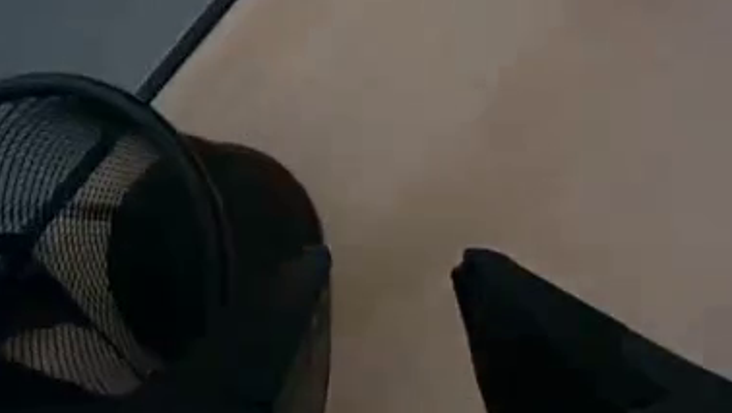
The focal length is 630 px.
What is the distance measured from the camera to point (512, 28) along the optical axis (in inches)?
8.29

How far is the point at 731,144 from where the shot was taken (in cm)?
20.0

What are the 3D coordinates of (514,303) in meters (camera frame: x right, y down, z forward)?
(0.019, 0.012, 0.083)

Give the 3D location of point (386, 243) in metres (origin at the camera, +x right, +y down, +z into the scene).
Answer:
(0.007, 0.012, 0.216)

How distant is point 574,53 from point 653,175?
1.84 inches

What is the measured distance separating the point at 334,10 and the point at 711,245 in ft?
0.479

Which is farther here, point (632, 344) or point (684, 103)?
point (684, 103)

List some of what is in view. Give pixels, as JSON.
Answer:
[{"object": "black mesh cup", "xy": [24, 225]}]

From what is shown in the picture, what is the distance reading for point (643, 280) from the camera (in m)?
0.204

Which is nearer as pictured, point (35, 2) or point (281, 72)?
point (281, 72)

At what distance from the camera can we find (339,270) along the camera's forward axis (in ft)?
0.716

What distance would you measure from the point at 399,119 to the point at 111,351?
0.134 meters

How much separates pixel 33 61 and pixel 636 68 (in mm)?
1233

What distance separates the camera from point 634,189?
205 mm

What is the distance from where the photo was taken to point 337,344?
0.218 metres

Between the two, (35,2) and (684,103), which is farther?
(35,2)

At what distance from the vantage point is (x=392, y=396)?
8.48 inches

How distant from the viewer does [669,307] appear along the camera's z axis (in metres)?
0.203
